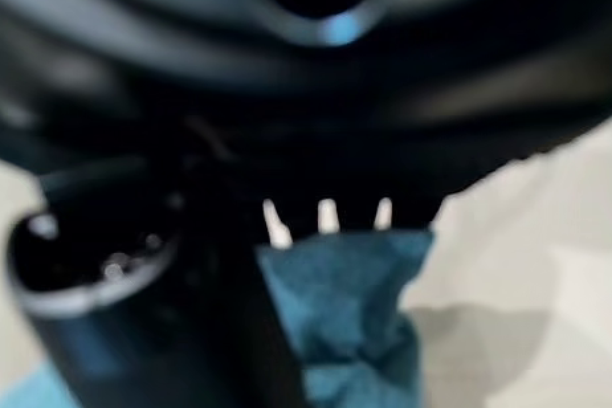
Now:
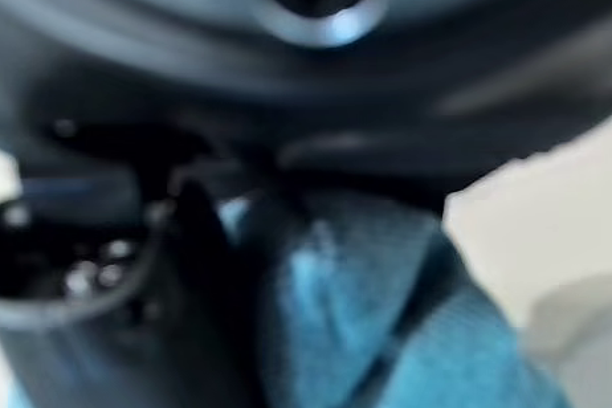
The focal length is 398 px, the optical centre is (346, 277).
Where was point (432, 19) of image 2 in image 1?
on the gripper
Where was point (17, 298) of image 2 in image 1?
on the gripper
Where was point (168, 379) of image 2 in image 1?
on the gripper
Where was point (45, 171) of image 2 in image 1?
on the gripper
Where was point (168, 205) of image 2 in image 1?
on the gripper
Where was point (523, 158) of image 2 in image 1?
on the gripper
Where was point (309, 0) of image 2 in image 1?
on the gripper
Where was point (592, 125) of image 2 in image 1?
on the gripper
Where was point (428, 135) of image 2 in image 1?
on the gripper
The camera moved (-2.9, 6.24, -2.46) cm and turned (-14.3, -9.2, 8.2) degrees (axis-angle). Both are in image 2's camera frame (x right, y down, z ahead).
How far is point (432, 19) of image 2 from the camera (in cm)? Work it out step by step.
Same point in image 1: it moves with the camera, so can't triangulate
Depth: about 4.7 cm
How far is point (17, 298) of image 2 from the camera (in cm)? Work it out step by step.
Same point in image 1: it moves with the camera, so can't triangulate
Depth: about 5.4 cm
